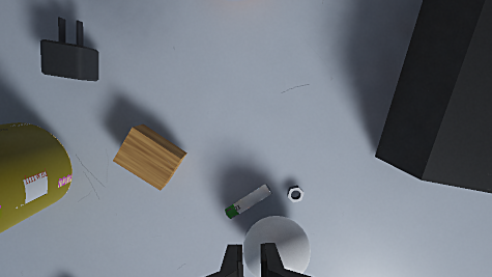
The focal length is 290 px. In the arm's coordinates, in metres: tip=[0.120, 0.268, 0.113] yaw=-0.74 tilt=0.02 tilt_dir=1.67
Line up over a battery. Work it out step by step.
Battery: pixel (248, 201)
Going straight down, the gripper lands at: (250, 186)
Error right in the image ≈ -0.002 m
Error up in the image ≈ -0.011 m
Image right, in the arm's axes = (cos(yaw), sin(yaw)) = (cos(-0.74), sin(-0.74)) = (0.738, -0.674)
Image up, in the arm's axes = (-sin(yaw), cos(yaw)) = (0.674, 0.738)
Move = error right × image right + error up × image up = -0.002 × (0.738, -0.674) + (-0.011) × (0.674, 0.738) = (-0.009, -0.007) m
Goal = tip + move = (0.120, 0.268) + (-0.009, -0.007) = (0.111, 0.261) m
Length of the move = √((-0.009)² + (-0.007)²) = 0.011 m
Lined up before moving (within 0.02 m)? 0.011 < 0.02, so yes
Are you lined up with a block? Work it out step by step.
Block: pixel (149, 156)
Going straight down, the gripper lands at: (250, 186)
Error right in the image ≈ -0.078 m
Error up in the image ≈ 0.035 m
Image right, in the arm's axes = (cos(yaw), sin(yaw)) = (cos(-0.74), sin(-0.74)) = (0.738, -0.674)
Image up, in the arm's axes = (-sin(yaw), cos(yaw)) = (0.674, 0.738)
Move = error right × image right + error up × image up = -0.078 × (0.738, -0.674) + 0.035 × (0.674, 0.738) = (-0.034, 0.078) m
Goal = tip + move = (0.120, 0.268) + (-0.034, 0.078) = (0.086, 0.346) m
Length of the move = √((-0.034)² + 0.078²) = 0.085 m
Lined up (within 0.02 m)? 0.085 ≥ 0.02, so no
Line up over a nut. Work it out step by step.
Nut: pixel (295, 198)
Going straight down, the gripper lands at: (250, 186)
Error right in the image ≈ 0.041 m
Error up in the image ≈ -0.012 m
Image right, in the arm's axes = (cos(yaw), sin(yaw)) = (cos(-0.74), sin(-0.74)) = (0.738, -0.674)
Image up, in the arm's axes = (-sin(yaw), cos(yaw)) = (0.674, 0.738)
Move = error right × image right + error up × image up = 0.041 × (0.738, -0.674) + (-0.012) × (0.674, 0.738) = (0.022, -0.036) m
Goal = tip + move = (0.120, 0.268) + (0.022, -0.036) = (0.142, 0.232) m
Length of the move = √(0.022² + (-0.036)²) = 0.042 m
Lined up before moving (within 0.02 m)? 0.042 ≥ 0.02, so no
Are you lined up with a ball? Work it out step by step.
Ball: pixel (285, 241)
Going straight down, the gripper lands at: (250, 186)
Error right in the image ≈ 0.026 m
Error up in the image ≈ -0.029 m
Image right, in the arm's axes = (cos(yaw), sin(yaw)) = (cos(-0.74), sin(-0.74)) = (0.738, -0.674)
Image up, in the arm's axes = (-sin(yaw), cos(yaw)) = (0.674, 0.738)
Move = error right × image right + error up × image up = 0.026 × (0.738, -0.674) + (-0.029) × (0.674, 0.738) = (0.000, -0.039) m
Goal = tip + move = (0.120, 0.268) + (0.000, -0.039) = (0.120, 0.229) m
Length of the move = √(0.000² + (-0.039)²) = 0.039 m
Lined up (within 0.02 m)? 0.039 ≥ 0.02, so no
